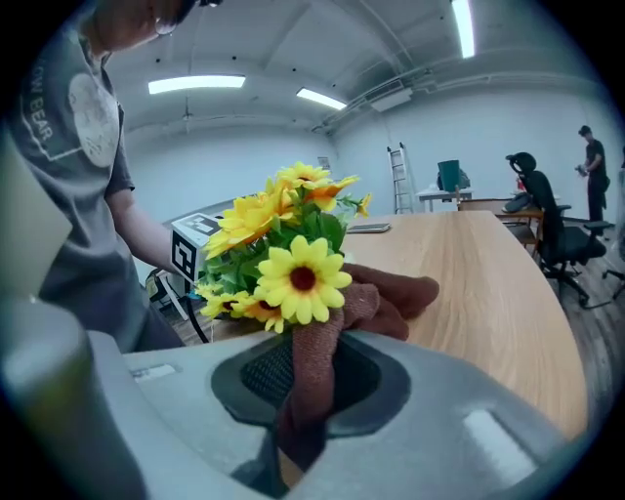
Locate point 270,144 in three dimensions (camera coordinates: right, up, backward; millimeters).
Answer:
(-1047, 2511, -2962)

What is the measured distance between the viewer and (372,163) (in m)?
3.67

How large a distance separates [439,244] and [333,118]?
4484 millimetres

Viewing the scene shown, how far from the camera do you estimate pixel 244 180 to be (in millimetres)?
2756

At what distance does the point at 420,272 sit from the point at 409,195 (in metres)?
4.08

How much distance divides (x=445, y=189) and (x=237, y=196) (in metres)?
3.31

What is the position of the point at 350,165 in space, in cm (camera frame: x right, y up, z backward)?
(111.6, 264.1, -415.5)

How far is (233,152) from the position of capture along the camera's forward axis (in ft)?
8.25

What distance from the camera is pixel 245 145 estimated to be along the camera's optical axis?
8.631 ft

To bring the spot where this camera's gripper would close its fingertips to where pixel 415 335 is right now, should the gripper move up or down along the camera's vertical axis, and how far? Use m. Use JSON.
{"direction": "down", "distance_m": 0.035}

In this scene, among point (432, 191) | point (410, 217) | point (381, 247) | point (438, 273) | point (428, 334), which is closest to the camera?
point (428, 334)

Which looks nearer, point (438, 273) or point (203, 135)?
point (438, 273)

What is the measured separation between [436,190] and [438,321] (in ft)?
6.31

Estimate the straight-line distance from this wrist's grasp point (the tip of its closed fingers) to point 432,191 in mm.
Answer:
1936

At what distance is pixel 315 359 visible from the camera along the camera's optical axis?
0.08 metres

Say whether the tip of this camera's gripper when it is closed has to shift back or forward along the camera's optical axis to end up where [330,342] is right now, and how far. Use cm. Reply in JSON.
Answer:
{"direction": "back", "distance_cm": 2.6}

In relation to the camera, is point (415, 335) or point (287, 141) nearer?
point (415, 335)

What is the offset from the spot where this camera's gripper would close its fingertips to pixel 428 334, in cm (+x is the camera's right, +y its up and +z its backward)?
(12.3, -3.3, -0.9)

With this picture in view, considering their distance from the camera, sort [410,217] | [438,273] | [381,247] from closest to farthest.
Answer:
[438,273] < [381,247] < [410,217]

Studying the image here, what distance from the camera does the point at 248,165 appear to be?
9.035 feet

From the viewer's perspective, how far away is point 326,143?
4017 mm

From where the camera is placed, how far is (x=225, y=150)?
7.866 ft

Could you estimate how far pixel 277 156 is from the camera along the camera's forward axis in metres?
3.14

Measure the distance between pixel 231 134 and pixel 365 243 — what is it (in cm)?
367.2

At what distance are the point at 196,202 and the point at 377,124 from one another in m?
4.69

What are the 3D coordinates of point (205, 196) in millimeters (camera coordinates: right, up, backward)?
(-2054, 1009, -2322)
